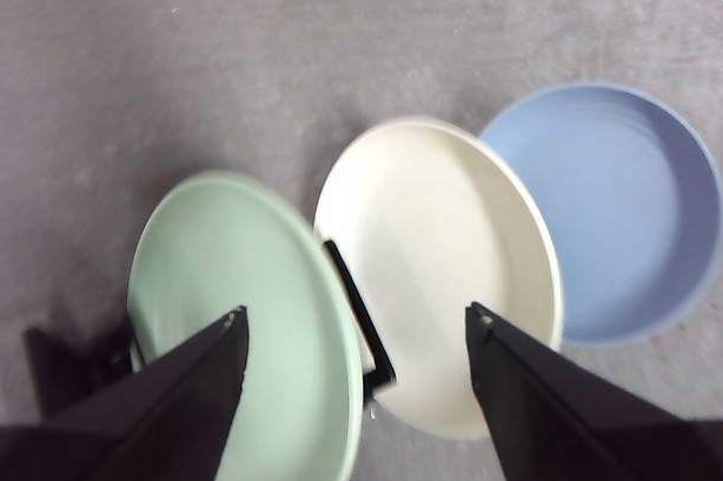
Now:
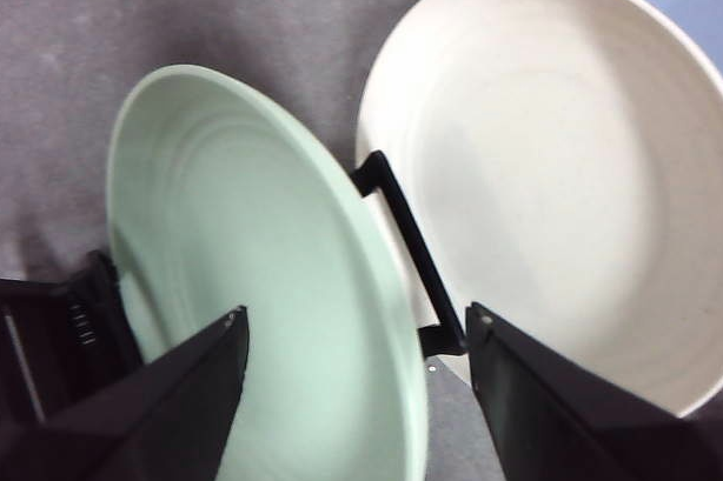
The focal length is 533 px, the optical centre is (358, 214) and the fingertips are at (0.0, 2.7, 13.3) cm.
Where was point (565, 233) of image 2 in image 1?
[458, 293]
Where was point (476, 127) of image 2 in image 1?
[397, 223]
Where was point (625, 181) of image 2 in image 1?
[490, 259]
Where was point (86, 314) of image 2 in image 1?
[103, 368]
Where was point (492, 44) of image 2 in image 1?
[404, 170]
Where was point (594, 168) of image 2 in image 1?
[471, 251]
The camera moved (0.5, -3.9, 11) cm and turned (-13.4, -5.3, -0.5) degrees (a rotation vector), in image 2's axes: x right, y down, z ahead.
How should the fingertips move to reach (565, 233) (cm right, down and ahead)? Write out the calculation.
Match in image 1: (458, 293)
Lens distortion: small
With the camera's turn undone = (458, 293) rotated by (13.4, 5.3, 0.5) degrees = (509, 169)
Disparity in y = 169 - 233 = -64 px
Pixels from centre = 169 - 214 = -45 px
Depth = (focal length * move down - pixels from centre * move ahead) / disparity = (533 * (-3.9) - (-45) * 11) / (-64) = (-2078.7 - (-495)) / (-64) = -1583.7 / (-64) = 24.7 cm
Right of the camera = (x - centre x) * depth / focal length = (565 - 358) * 24.7 / 533 = 9.6 cm
Down from the camera = (y - centre y) * depth / focal length = (233 - 214) * 24.7 / 533 = 0.9 cm
Offset = (right, down, depth) - fingertips = (9.6, 0.9, 24.7) - (0.0, 2.7, 13.3) = (9.6, -1.8, 11.4) cm
Is that point where the fingertips would close? no
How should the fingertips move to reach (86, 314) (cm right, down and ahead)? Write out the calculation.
Match in image 1: (103, 368)
Lens distortion: small
With the camera's turn undone = (103, 368) rotated by (13.4, 5.3, 0.5) degrees = (169, 234)
Disparity in x = 169 - 86 = 83 px
Pixels from centre = 169 - 358 = -189 px
Depth = (focal length * move right - pixels from centre * move ahead) / disparity = (533 * 0.5 - (-189) * 11) / 83 = (266.5 - (-2079)) / 83 = 2345.5 / 83 = 28.3 cm
Right of the camera = (x - centre x) * depth / focal length = (86 - 358) * 28.3 / 533 = -14.4 cm
Down from the camera = (y - centre y) * depth / focal length = (314 - 214) * 28.3 / 533 = 5.3 cm
Offset = (right, down, depth) - fingertips = (-14.4, 5.3, 28.3) - (0.0, 2.7, 13.3) = (-14.4, 2.6, 15.0) cm
Is that point where the fingertips would close? no
